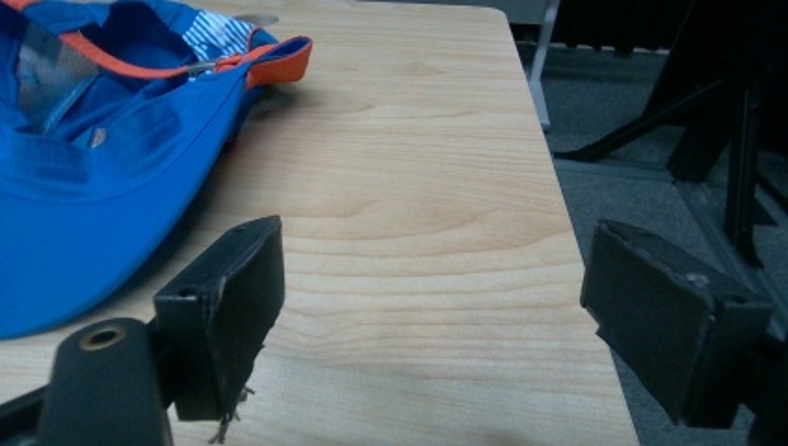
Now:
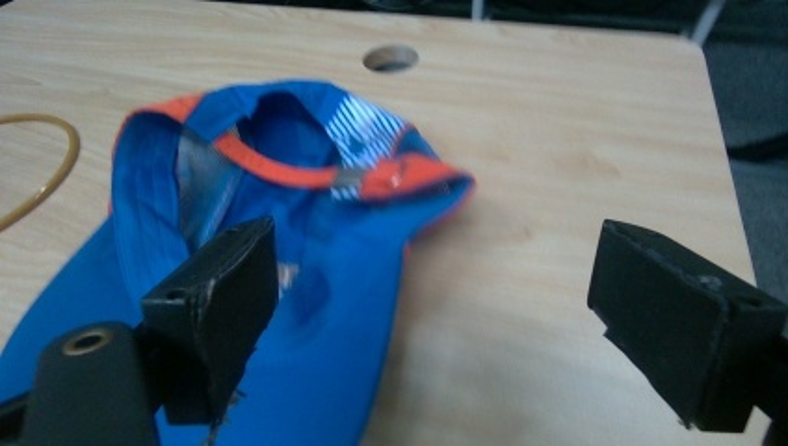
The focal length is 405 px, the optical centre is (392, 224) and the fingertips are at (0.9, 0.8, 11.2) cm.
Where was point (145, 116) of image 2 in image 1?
out of view
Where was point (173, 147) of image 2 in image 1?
[13, 53]
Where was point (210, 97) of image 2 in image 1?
[54, 2]
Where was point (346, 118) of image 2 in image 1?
[202, 26]
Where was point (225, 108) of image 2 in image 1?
[74, 15]
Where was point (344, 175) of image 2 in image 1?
[200, 63]
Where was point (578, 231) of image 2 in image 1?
[412, 102]
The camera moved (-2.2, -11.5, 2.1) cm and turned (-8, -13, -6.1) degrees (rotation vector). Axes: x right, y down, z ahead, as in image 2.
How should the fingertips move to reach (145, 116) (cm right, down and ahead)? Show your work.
In image 1: out of view, so can't triangulate
Depth by eye ≈ 22.7 cm
Right of the camera ≈ -14.0 cm
Down from the camera ≈ -6.1 cm
From the fingertips = (right, down, depth) - fingertips = (-14.0, -6.1, 22.7) - (0.9, 0.8, 11.2) = (-14.9, -6.9, 11.5) cm
If I closed now, would that point be between the fingertips? no
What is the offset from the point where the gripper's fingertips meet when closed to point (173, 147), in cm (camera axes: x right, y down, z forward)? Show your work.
In image 1: (13, 53)
Lens distortion: small
With the camera's turn undone = (13, 53) rotated by (8, 13, 6.1) degrees = (158, -16)
Shift in y = -16 - 147 = -163 px
Pixels from centre = -16 - 224 = -240 px
Depth = (focal length * move down - pixels from centre * move ahead) / shift = (405 * (-11.5) - (-240) * 2.1) / (-163) = (-4657.5 - (-504)) / (-163) = -4153.5 / (-163) = 25.5 cm
Right of the camera = (x - centre x) * depth / focal length = (173 - 392) * 25.5 / 405 = -13.8 cm
Down from the camera = (y - centre y) * depth / focal length = (147 - 224) * 25.5 / 405 = -4.8 cm
From the fingertips = (right, down, depth) - fingertips = (-13.8, -4.8, 25.5) - (0.9, 0.8, 11.2) = (-14.7, -5.6, 14.3) cm
If I closed now, would that point be between the fingertips? no
